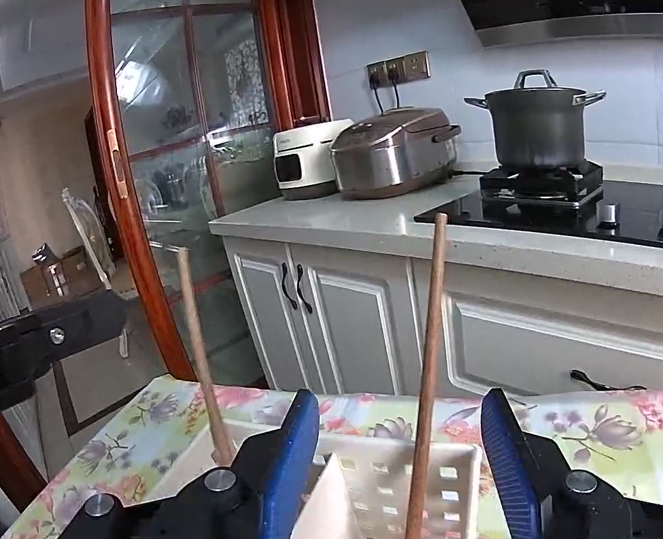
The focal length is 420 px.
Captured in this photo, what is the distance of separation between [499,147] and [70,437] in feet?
7.281

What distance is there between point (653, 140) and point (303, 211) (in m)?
0.935

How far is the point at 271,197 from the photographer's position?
1.674m

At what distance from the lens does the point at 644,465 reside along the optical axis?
0.839 ft

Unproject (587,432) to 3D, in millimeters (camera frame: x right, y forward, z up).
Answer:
(235, 316, -151)

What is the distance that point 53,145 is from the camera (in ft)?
14.892

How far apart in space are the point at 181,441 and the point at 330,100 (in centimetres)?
143.5

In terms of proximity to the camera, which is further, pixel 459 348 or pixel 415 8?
pixel 415 8

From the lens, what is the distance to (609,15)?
0.656 m

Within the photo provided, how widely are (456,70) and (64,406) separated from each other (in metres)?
2.550

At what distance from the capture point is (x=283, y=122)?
1591 mm

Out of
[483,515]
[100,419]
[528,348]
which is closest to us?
[483,515]

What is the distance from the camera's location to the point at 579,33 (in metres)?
0.744

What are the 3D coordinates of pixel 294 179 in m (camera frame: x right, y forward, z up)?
(-0.118, 1.266, 0.275)

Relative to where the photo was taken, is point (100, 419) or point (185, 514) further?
point (100, 419)

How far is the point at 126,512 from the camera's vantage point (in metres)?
0.069

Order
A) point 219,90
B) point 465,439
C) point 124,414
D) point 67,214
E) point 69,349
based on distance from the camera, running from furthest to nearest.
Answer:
point 67,214 → point 219,90 → point 124,414 → point 465,439 → point 69,349

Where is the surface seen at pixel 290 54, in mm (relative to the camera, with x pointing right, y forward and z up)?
(-192, 1529, 858)

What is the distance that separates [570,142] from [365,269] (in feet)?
1.582

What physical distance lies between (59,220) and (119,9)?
4.897 m

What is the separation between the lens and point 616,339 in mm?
493

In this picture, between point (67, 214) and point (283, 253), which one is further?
point (67, 214)

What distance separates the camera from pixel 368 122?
41.65 inches
